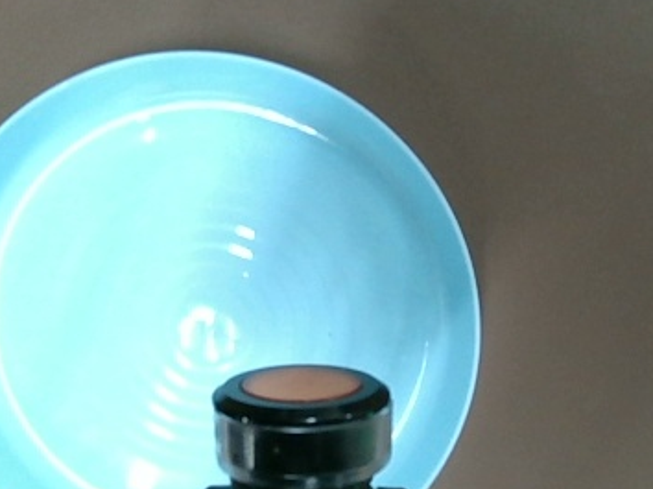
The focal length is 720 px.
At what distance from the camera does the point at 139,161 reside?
241 mm

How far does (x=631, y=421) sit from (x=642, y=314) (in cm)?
4.1

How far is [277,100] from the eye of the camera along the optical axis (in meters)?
0.234

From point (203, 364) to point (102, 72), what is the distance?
10.2 centimetres

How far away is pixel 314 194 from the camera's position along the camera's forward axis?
0.243 m

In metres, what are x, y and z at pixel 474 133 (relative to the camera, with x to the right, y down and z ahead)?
(0.051, -0.038, 0.248)

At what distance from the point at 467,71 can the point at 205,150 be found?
0.093 m

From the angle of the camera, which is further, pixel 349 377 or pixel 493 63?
pixel 493 63

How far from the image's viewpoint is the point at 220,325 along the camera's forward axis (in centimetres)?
25.0

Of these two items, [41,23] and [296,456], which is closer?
[296,456]

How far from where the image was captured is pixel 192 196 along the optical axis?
244 millimetres

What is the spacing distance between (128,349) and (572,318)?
0.159m

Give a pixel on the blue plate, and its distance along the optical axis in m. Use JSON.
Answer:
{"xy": [87, 294], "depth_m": 0.247}

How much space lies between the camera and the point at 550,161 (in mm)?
249

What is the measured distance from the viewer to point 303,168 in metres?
0.242

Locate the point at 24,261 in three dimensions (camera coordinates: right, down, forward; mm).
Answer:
(-102, 6, 244)

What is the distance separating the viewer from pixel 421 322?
24.9 cm

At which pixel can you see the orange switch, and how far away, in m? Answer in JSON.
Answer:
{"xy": [299, 425], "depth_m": 0.127}
